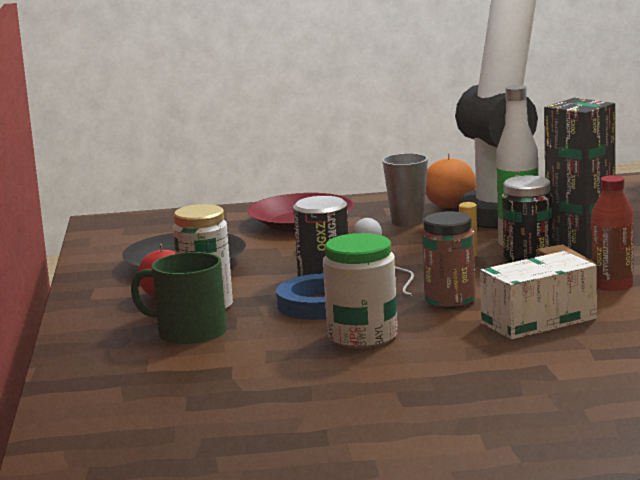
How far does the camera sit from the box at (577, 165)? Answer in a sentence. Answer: The box at (577, 165) sits 2.11 m from the camera.
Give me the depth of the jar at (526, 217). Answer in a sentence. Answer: In this image, the depth of the jar at (526, 217) is roughly 2.11 m.
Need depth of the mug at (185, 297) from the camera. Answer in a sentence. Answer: Along the camera's viewing axis, the mug at (185, 297) is 1.90 m out.
